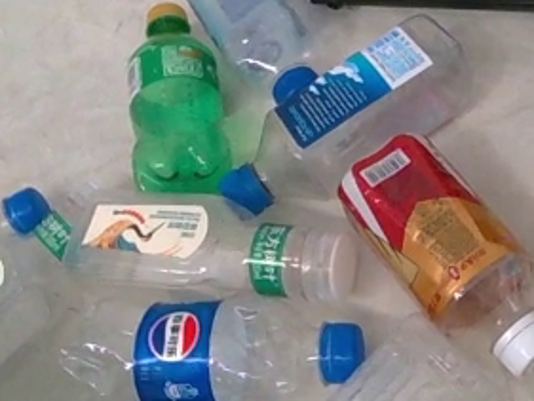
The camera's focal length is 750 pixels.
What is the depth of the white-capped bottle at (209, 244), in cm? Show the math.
Physical size ≈ 16.4 cm
Edge pixels: (74, 236), (356, 254)
Size in the image = √((356 − 74)² + (254 − 236)²) = 283 px
Depth = focal length × physical size / size in the image = 750 × 16.4 / 283 = 43.5 cm
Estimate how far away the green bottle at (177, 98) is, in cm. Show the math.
Physical size ≈ 5.8 cm
Edge pixels: (129, 102), (220, 96)
Size in the image = √((220 − 129)² + (102 − 96)²) = 91 px
Depth = focal length × physical size / size in the image = 750 × 5.8 / 91 = 47.8 cm
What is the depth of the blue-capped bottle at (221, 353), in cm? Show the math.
Physical size ≈ 16.1 cm
Edge pixels: (61, 356), (363, 351)
Size in the image = √((363 − 61)² + (356 − 351)²) = 302 px
Depth = focal length × physical size / size in the image = 750 × 16.1 / 302 = 40.0 cm
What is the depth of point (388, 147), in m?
0.392
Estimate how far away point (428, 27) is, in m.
0.443
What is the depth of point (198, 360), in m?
0.368
